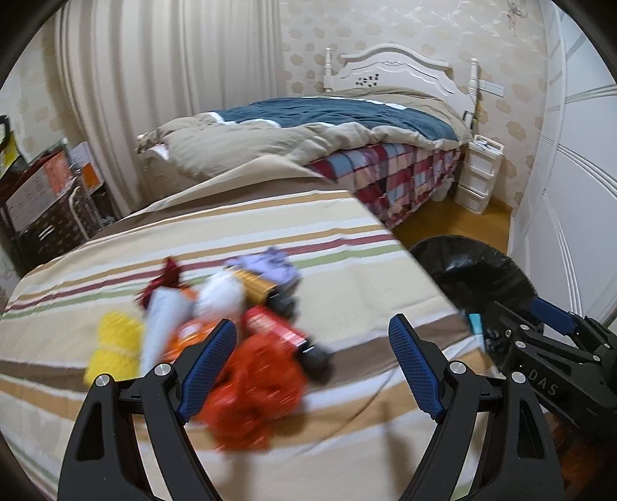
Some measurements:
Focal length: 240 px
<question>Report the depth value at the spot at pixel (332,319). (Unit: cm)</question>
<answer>19 centimeters.</answer>
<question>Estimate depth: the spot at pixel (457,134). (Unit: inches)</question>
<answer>45 inches.</answer>
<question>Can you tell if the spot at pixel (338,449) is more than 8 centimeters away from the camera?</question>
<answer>Yep.</answer>
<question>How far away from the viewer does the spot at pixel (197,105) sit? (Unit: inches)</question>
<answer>57 inches.</answer>
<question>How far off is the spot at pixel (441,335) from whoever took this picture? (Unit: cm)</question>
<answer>17 centimeters.</answer>
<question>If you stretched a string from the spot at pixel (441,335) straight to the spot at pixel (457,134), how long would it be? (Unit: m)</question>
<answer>1.57 meters.</answer>
